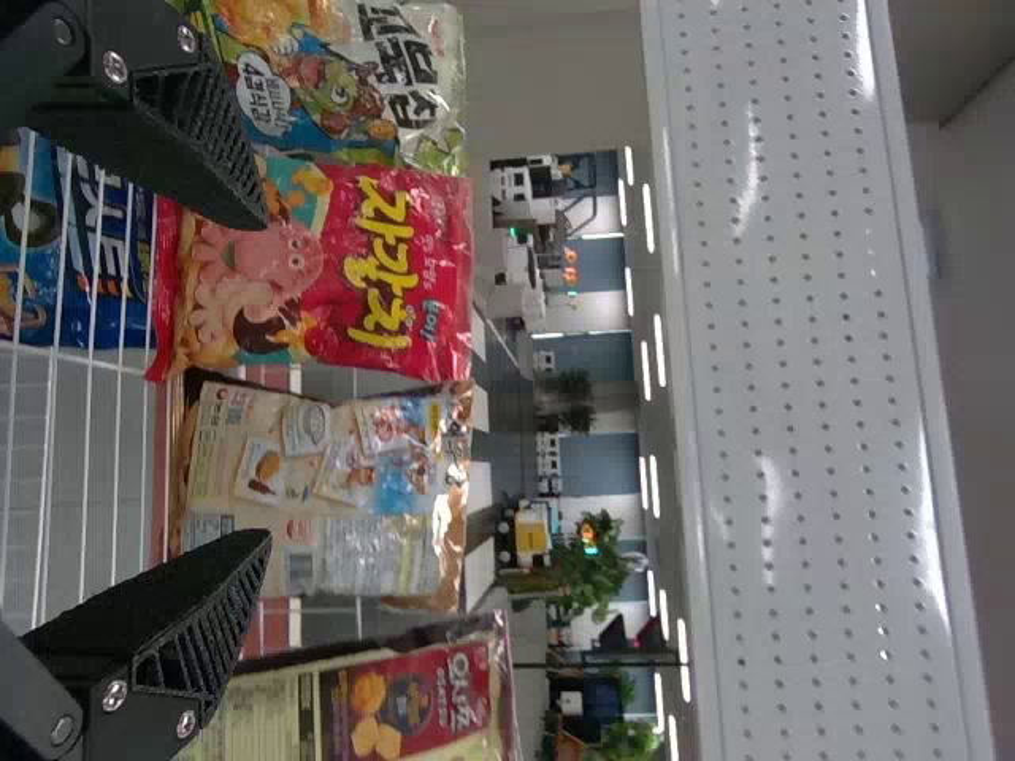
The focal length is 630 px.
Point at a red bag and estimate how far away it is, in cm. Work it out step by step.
Location: (354, 278)
Edge pixels: (157, 268), (471, 271)
Span in pixels = √((471 − 157)² + (271 − 268)²) = 314 px
Actual span ≈ 23.0 cm
Depth = focal length × actual span / span in pixels = 630 × 23.0 / 314 = 46.1 cm
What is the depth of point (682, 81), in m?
0.493
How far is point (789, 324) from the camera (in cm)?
46.1
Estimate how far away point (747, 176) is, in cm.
47.8
